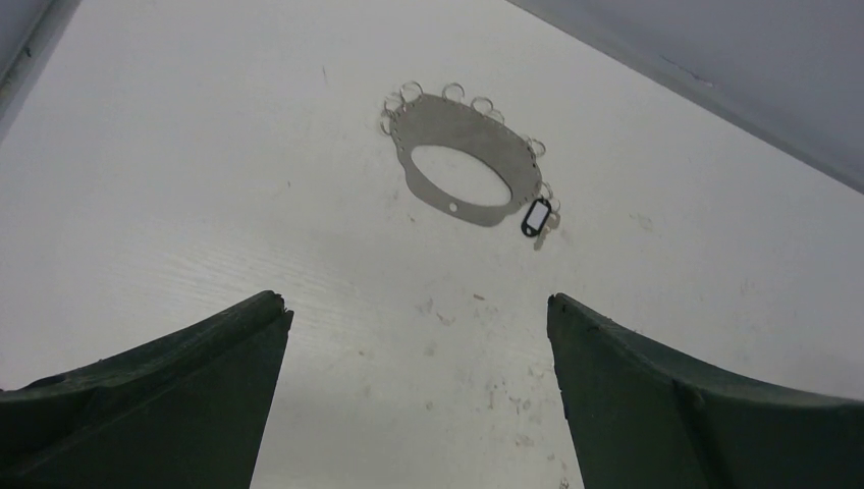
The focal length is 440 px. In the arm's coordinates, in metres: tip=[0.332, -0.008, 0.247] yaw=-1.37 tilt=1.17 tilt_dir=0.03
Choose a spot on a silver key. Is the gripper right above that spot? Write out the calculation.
Silver key: at (553, 219)
Going straight down, the gripper lands at: (315, 335)
Offset right in the image ≈ 0.244 m
Offset up in the image ≈ 0.132 m
Image right, in the arm's axes = (cos(yaw), sin(yaw)) = (cos(-1.37), sin(-1.37)) = (0.199, -0.980)
Image up, in the arm's axes = (-sin(yaw), cos(yaw)) = (0.980, 0.199)
Move = offset right * image right + offset up * image up = 0.244 * (0.199, -0.980) + 0.132 * (0.980, 0.199) = (0.178, -0.213) m
New position = tip + move = (0.332, -0.008) + (0.178, -0.213) = (0.510, -0.221) m
Length of the move = sqrt(0.178^2 + (-0.213)^2) = 0.278 m
Lined up (within 0.02 m)? 0.278 >= 0.02, so no
